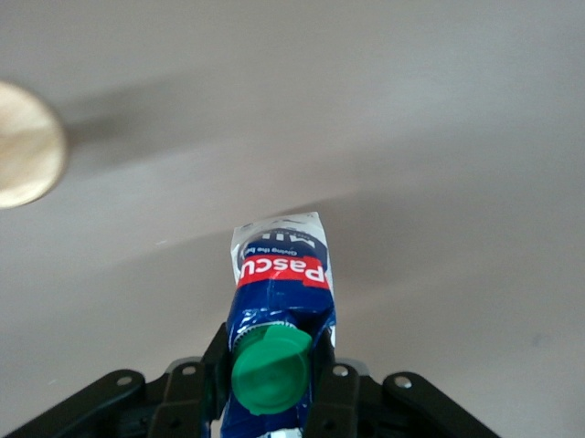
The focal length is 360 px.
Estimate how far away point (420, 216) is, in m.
0.431
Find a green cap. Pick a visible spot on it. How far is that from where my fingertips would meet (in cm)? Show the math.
Where the fingertips would meet: at (273, 356), depth ≈ 16.4 cm
Green cap: at (271, 371), depth ≈ 12.7 cm
Ahead = object depth − fingertip depth = 12.7 − 16.4 = -3.7 cm
Right of the fingertips ≈ 0.2 cm
Down from the fingertips ≈ -0.9 cm
Straight-line distance = √(ahead² + right² + down²) = √((-3.7)² + 0.2² + (-0.9)²) = 3.8 cm
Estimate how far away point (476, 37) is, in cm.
40.6
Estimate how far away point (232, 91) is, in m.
0.383
